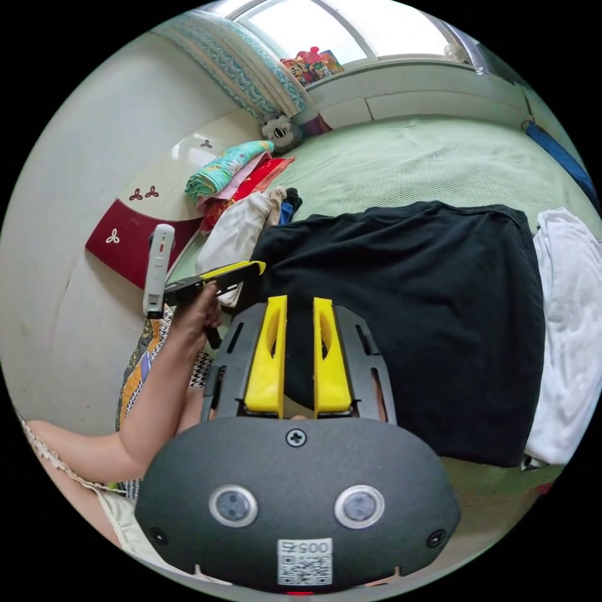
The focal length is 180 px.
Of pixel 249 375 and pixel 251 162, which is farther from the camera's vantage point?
pixel 251 162

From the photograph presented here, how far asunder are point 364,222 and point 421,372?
27.5 centimetres

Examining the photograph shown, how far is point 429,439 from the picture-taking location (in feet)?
0.439

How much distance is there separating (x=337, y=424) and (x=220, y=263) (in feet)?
1.527

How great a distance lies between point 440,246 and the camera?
22.3 cm

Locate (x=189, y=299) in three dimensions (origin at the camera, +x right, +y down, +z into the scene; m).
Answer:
(-0.169, -0.008, 0.228)

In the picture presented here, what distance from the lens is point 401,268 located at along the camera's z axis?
248 millimetres

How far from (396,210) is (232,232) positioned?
0.399 meters

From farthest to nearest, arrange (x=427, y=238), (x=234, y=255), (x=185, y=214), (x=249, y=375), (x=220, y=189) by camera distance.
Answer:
(x=185, y=214)
(x=220, y=189)
(x=234, y=255)
(x=427, y=238)
(x=249, y=375)

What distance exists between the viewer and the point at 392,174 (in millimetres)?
370

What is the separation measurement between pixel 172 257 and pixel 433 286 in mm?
1174

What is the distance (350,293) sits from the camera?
27.9 cm

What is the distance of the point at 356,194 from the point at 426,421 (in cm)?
49.0

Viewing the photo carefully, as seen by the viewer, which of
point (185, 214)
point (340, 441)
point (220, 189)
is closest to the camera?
point (340, 441)

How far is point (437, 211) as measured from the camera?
0.805ft

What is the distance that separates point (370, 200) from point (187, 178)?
1.127 metres

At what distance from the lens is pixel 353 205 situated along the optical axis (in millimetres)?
379

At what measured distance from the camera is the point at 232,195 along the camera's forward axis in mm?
756

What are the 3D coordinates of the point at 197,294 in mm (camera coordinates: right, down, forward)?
(-159, -15, 235)

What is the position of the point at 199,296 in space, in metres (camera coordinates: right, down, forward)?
(-0.154, -0.012, 0.235)

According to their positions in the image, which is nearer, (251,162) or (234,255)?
(234,255)

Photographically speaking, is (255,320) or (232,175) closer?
(255,320)

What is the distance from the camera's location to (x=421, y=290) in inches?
8.58
